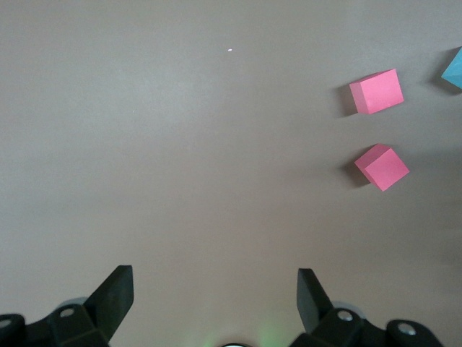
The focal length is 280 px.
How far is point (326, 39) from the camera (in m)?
0.522
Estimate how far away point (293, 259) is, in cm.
64.0
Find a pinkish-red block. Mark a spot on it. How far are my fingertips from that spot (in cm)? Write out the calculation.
Where the fingertips would meet: at (215, 282), depth ≈ 16.4 cm
Pinkish-red block: at (380, 164), depth ≈ 51.4 cm
Forward = object depth - fingertip depth = 51.4 - 16.4 = 35.0 cm
Right of the fingertips ≈ 28.3 cm
Down from the fingertips ≈ -8.5 cm
Total distance = sqrt(forward^2 + right^2 + down^2) = sqrt(35.0^2 + 28.3^2 + (-8.5)^2) = 45.8 cm
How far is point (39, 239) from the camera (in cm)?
67.6
